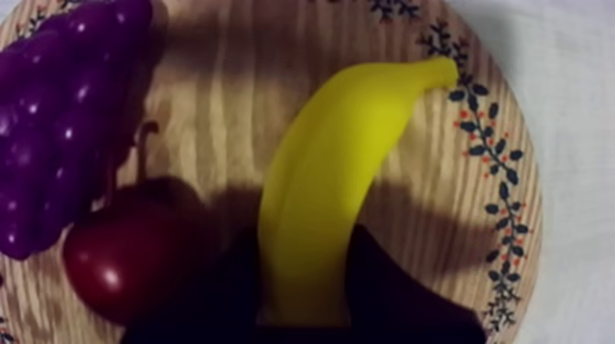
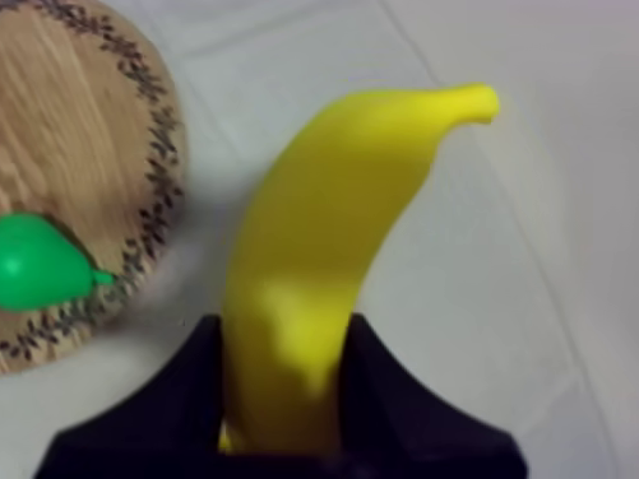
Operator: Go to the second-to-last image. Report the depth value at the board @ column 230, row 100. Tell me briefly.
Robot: Approximately 128mm.
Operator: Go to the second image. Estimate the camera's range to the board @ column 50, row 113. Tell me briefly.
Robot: Its depth is about 318mm.
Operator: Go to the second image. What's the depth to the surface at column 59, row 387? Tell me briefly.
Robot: The depth is 299mm.
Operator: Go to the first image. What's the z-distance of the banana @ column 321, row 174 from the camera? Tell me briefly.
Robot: Roughly 108mm from the viewpoint.
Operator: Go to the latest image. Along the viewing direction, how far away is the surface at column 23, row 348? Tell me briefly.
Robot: Roughly 287mm from the viewpoint.
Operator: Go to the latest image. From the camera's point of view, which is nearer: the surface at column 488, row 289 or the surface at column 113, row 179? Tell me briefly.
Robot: I'd say the surface at column 113, row 179.
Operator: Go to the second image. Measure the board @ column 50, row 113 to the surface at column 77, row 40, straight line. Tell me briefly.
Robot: Around 63mm.
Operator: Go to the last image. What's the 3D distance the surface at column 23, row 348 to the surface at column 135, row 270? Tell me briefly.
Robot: The distance is about 98mm.
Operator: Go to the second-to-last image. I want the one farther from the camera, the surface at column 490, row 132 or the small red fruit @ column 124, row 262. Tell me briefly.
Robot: The surface at column 490, row 132, by depth.
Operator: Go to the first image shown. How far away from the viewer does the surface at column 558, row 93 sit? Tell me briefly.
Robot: Maybe 146mm.
